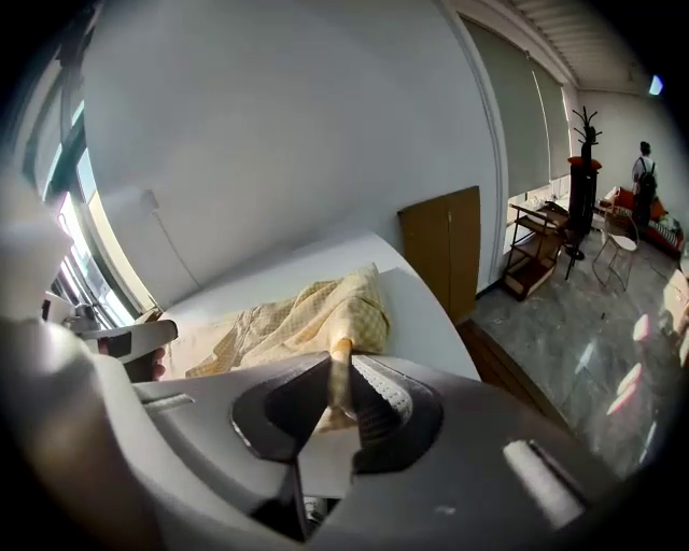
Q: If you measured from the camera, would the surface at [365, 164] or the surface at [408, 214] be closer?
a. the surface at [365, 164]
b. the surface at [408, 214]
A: a
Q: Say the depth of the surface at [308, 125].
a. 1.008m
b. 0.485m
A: b
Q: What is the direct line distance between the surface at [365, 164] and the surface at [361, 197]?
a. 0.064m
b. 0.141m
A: b
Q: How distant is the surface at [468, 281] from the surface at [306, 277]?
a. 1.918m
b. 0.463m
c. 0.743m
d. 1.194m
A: d
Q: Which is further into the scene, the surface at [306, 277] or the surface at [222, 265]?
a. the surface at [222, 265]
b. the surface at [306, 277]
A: a
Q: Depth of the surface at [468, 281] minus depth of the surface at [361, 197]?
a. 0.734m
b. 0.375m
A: b
